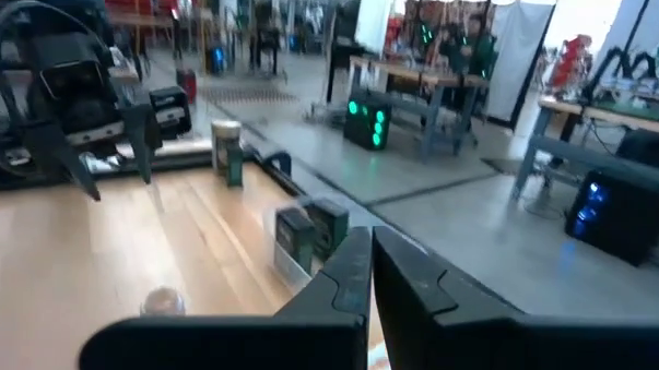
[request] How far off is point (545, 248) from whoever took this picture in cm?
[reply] 238
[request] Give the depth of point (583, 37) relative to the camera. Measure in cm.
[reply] 438
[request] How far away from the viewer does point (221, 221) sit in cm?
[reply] 60
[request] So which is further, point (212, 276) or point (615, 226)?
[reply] point (615, 226)
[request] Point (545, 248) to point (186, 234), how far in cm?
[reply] 253
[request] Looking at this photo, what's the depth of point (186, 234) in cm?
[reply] 55
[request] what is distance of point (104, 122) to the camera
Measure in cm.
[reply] 34
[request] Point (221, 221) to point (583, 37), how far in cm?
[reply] 542
